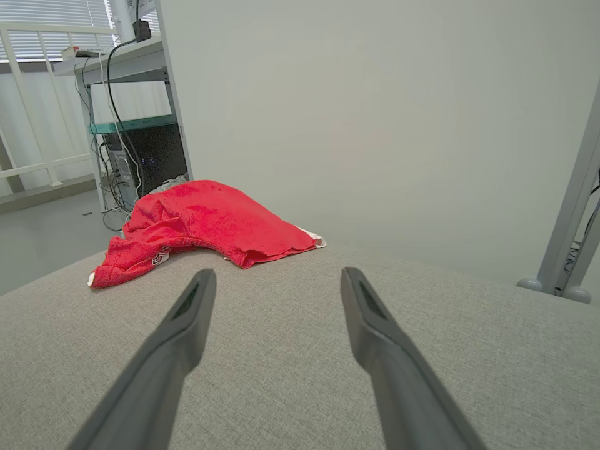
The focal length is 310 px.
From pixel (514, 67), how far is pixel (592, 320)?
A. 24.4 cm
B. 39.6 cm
B.
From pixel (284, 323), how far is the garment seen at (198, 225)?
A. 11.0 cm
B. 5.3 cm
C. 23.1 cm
C.
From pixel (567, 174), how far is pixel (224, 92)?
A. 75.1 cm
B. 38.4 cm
A.
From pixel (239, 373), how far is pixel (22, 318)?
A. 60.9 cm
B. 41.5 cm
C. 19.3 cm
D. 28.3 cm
D.
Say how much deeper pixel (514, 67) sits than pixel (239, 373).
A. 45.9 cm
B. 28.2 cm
B.
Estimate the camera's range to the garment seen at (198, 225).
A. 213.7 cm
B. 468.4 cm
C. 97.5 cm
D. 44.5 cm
D.
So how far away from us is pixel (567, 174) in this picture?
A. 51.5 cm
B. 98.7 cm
A.
